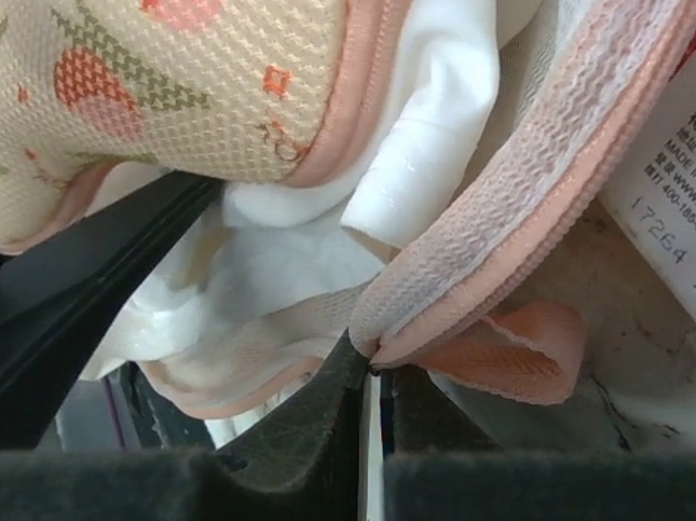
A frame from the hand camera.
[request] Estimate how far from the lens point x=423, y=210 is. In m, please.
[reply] It's roughly 0.116 m from the lens.
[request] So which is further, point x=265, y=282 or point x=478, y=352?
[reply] Point x=265, y=282 is the farther one.
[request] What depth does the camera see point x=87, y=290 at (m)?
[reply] Estimated at 0.153 m.
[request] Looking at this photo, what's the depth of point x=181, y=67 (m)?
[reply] Somewhere near 0.118 m.
